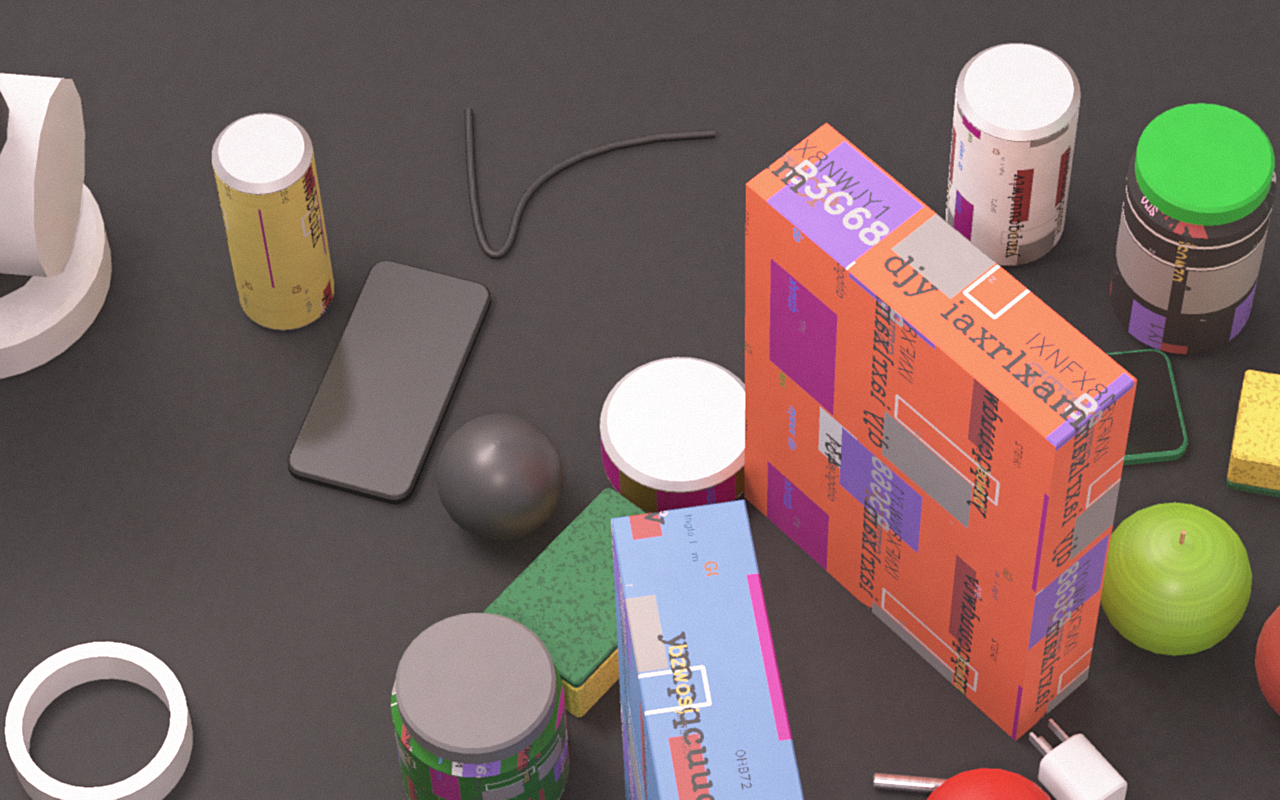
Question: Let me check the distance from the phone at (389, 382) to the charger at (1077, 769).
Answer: 0.43m

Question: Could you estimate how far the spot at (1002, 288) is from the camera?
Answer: 1.68m

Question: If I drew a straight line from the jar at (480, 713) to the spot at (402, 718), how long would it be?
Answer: 0.04m

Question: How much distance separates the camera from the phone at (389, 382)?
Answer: 1.99m

